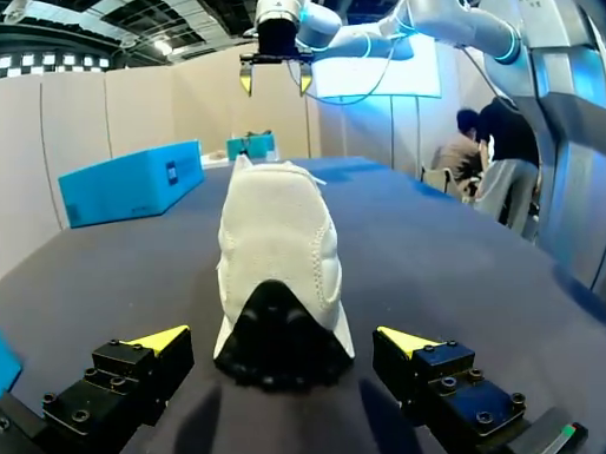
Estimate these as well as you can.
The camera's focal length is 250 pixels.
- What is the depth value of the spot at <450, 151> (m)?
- 1.73 m
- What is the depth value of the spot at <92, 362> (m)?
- 0.12 m
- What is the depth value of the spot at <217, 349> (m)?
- 0.15 m
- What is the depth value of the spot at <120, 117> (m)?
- 1.88 m
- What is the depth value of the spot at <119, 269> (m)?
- 0.26 m
